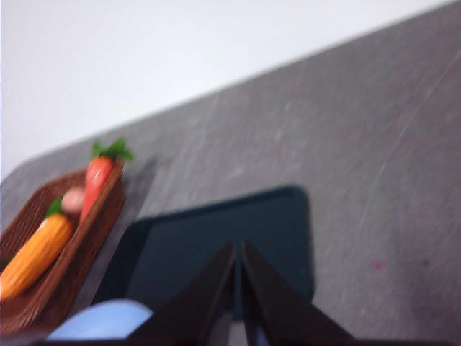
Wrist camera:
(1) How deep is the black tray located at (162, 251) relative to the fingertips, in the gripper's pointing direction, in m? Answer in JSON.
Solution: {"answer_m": 0.244}
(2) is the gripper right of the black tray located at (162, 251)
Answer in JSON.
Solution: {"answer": true}
